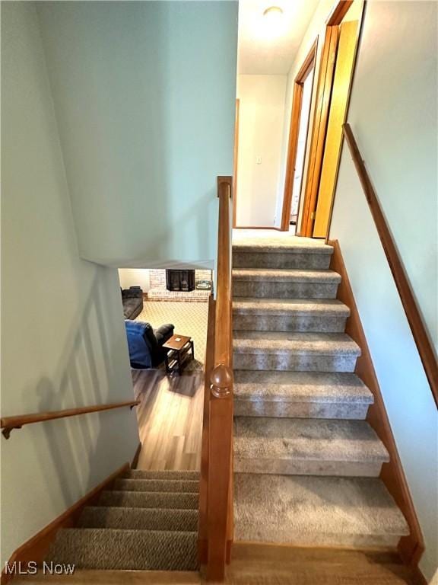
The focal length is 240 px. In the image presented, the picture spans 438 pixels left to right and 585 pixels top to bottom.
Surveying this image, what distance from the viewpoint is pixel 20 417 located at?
1.06 meters

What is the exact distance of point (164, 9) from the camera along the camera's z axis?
128 cm

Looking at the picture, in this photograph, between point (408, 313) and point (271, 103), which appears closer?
point (408, 313)

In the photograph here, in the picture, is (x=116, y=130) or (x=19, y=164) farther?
(x=116, y=130)

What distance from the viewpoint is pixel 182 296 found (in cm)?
704

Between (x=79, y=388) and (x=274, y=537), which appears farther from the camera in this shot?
(x=79, y=388)

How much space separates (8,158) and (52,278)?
0.59m

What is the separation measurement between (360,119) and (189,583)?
2.75 metres

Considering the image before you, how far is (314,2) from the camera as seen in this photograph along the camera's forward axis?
239cm

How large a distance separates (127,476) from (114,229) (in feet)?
7.57

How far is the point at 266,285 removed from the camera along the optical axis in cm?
202

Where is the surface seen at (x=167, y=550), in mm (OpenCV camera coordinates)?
(-255, 1280, 1209)

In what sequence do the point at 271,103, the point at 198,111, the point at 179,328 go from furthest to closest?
1. the point at 179,328
2. the point at 271,103
3. the point at 198,111

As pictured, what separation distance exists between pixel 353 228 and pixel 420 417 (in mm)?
1275

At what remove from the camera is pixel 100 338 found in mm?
2010

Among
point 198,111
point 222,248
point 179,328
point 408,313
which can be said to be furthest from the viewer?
point 179,328

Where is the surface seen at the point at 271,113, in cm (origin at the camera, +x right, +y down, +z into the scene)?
(84, -283, 386)

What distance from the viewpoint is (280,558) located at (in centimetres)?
116

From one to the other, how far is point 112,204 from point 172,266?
2.13 ft

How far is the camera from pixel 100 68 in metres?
1.35

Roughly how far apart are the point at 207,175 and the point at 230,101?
1.37 ft

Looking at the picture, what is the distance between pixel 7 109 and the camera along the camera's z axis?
1051 mm

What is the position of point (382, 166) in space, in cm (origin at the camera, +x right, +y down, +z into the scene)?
(102, -78, 151)
